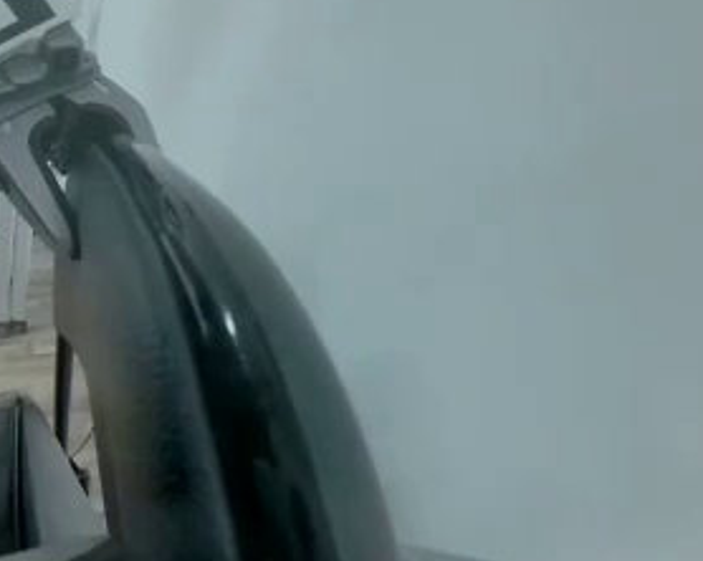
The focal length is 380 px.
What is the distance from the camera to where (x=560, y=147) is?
0.530ft

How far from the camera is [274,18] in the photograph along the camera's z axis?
1.040 ft

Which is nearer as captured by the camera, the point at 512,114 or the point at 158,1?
the point at 512,114

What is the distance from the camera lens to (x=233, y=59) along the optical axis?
37.6cm

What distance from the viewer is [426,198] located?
214 mm

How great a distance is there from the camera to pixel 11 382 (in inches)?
42.58

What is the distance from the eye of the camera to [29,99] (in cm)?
17.7

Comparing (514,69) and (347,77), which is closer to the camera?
(514,69)

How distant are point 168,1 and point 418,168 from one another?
604 mm

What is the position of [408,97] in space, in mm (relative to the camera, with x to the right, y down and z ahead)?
(35, -104, 220)

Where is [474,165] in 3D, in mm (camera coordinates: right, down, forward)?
(61, -56, 194)

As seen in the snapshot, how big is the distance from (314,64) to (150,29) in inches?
21.91

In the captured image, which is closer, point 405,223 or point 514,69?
point 514,69

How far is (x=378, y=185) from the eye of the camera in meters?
0.240

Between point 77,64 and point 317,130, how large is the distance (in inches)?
6.80

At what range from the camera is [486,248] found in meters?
0.188

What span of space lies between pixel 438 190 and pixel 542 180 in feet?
0.180

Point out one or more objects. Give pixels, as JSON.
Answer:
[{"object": "backrest", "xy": [185, 385]}]
